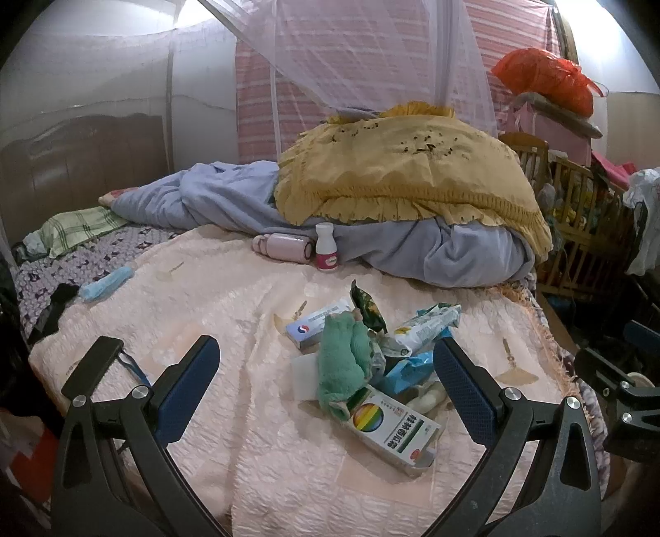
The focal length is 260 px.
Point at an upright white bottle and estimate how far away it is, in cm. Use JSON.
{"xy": [326, 247], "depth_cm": 57.3}
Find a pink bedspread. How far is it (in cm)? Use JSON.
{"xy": [248, 455], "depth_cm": 21.0}
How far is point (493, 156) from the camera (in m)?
0.46
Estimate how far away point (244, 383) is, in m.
0.31
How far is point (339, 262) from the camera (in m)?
0.60
